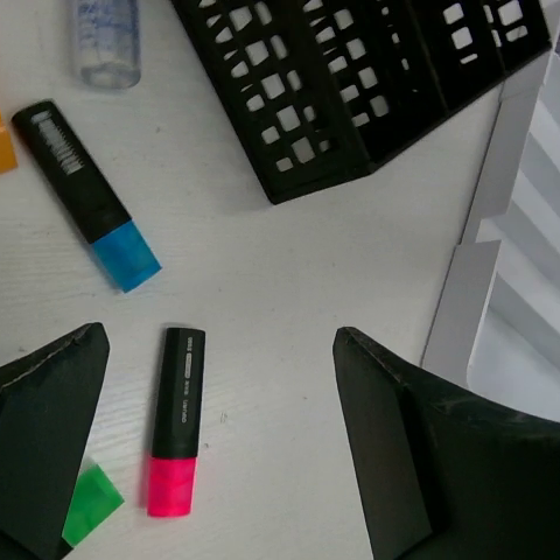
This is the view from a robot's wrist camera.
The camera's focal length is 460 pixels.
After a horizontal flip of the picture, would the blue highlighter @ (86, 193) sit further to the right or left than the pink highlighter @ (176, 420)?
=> Right.
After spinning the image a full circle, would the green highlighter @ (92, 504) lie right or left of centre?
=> Left.
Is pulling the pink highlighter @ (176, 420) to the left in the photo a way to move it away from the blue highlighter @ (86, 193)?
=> No.
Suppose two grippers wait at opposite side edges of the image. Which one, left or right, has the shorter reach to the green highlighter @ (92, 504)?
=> Left.
